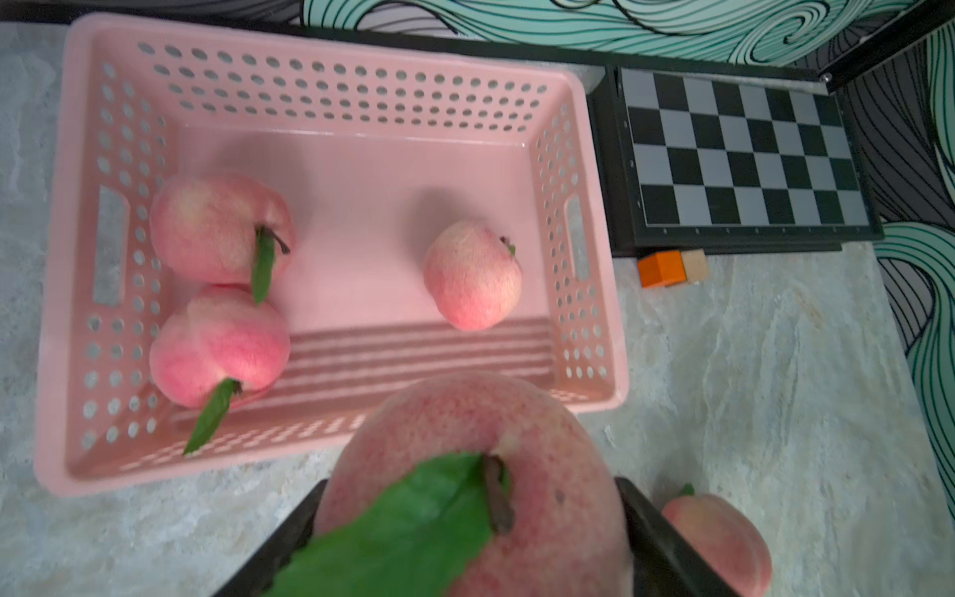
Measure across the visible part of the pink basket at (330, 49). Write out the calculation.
Actual span ≈ 25.5 cm
Edges: (270, 35), (336, 445)
Apparent span = sqrt((336 - 270)^2 + (445 - 35)^2) = 415 px
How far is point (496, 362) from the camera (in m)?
0.306
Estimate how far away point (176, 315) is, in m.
0.202
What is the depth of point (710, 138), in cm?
36.0
